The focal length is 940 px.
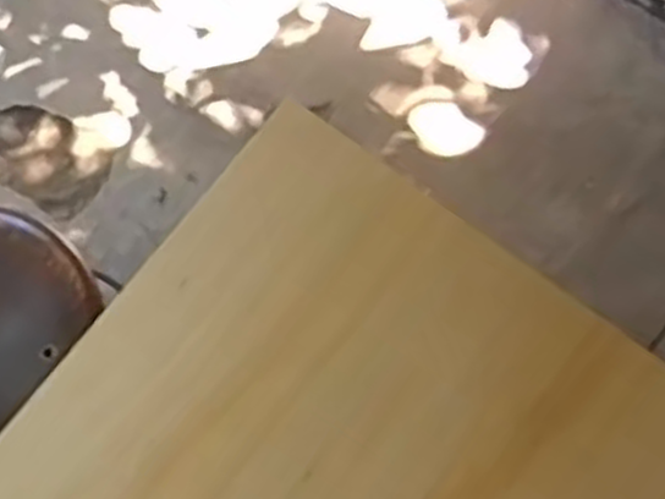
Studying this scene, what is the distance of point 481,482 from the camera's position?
0.773 metres

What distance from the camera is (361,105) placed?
4.509ft

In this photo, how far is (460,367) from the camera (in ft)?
2.588

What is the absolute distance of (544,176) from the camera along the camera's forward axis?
1.362m

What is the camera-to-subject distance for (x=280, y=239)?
2.589 feet

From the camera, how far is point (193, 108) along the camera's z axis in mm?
1347

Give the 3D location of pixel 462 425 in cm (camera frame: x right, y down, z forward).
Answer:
(10.2, 14.3, 78.2)

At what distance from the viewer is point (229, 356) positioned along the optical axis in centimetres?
77.2

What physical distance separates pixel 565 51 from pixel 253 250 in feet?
2.578

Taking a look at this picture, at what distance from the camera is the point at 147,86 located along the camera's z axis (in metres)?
1.351

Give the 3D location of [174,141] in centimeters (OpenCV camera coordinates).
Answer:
(-22.8, -15.4, 132.4)

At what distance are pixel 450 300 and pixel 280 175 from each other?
0.173 meters

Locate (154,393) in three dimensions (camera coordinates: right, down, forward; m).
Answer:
(-0.147, 0.118, 0.755)

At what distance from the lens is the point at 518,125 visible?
138.0 cm
